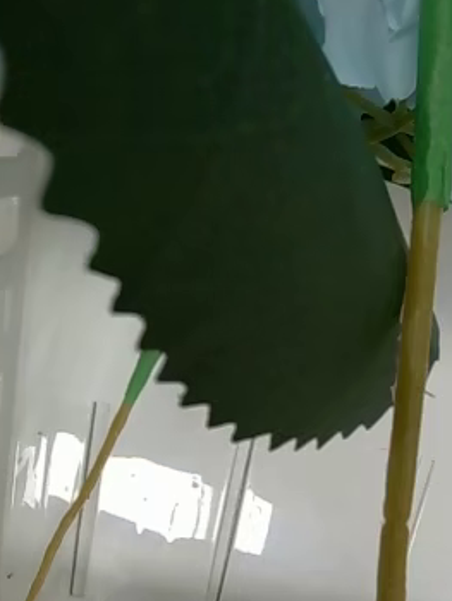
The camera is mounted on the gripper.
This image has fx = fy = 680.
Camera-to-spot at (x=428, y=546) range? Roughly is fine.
22 centimetres
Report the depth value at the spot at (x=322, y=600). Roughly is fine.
23 centimetres
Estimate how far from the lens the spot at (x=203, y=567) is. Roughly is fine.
23 centimetres
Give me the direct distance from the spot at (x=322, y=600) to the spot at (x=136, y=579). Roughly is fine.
7 centimetres
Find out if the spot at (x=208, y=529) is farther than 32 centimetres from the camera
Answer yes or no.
no
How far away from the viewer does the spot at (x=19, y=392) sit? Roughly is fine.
21 centimetres
